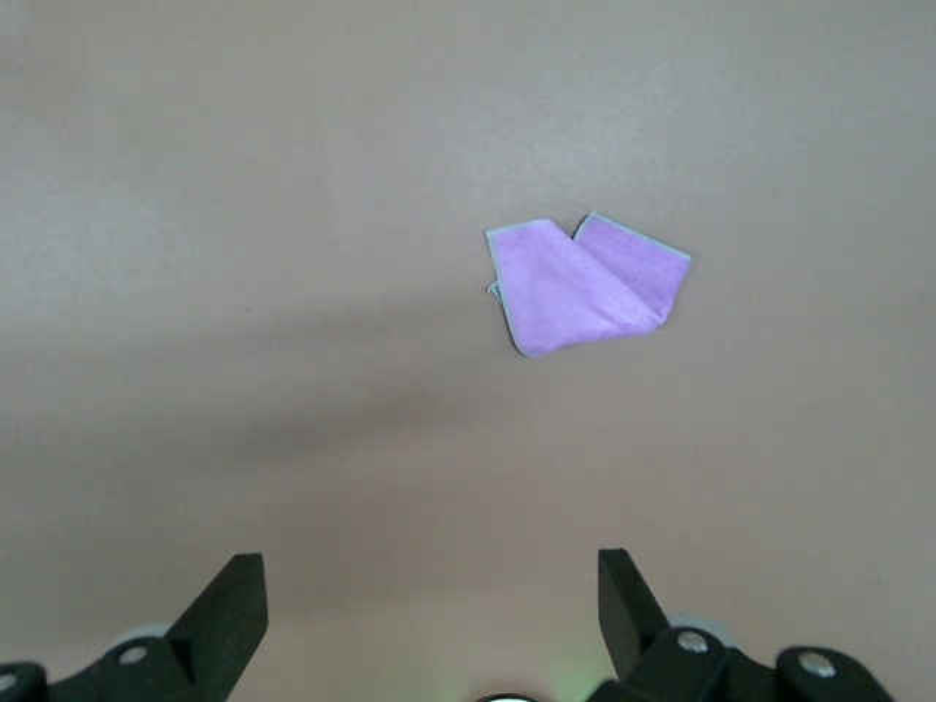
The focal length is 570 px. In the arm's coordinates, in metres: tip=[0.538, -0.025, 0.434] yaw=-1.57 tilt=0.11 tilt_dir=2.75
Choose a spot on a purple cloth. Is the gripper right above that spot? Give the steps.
Purple cloth: pixel (603, 284)
Going straight down, the gripper lands at: (473, 320)
Error right in the picture ≈ 0.130 m
Error up in the picture ≈ 0.039 m
Picture right, in the arm's axes = (cos(yaw), sin(yaw)) = (cos(-1.57), sin(-1.57)) = (0.001, -1.000)
Picture up, in the arm's axes = (-sin(yaw), cos(yaw)) = (1.000, 0.001)
Move = error right * picture right + error up * picture up = 0.130 * (0.001, -1.000) + 0.039 * (1.000, 0.001) = (0.039, -0.130) m
Target = tip + move = (0.538, -0.025) + (0.039, -0.130) = (0.577, -0.155) m
Distance to move = sqrt(0.039^2 + (-0.130)^2) = 0.136 m
Lined up (within 0.02 m)? 0.136 >= 0.02, so no
